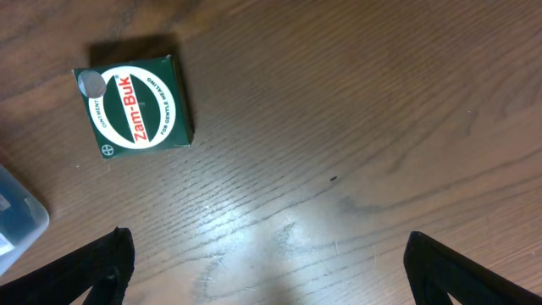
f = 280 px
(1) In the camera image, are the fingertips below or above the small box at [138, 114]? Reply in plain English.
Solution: In the camera image, the fingertips are below the small box at [138, 114].
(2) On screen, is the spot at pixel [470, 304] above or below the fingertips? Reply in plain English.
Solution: In the picture, the spot at pixel [470, 304] is below the fingertips.
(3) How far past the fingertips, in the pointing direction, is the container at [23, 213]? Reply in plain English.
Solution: Looks like 0.095 metres.
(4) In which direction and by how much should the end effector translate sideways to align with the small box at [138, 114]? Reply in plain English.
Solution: 0.088 metres left, more or less.
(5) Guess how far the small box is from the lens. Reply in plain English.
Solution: Roughly 0.183 metres.
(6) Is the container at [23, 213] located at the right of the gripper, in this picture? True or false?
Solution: False.
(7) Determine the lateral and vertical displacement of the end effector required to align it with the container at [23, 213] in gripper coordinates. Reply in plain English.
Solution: It's 0.186 metres left and 0.057 metres down.
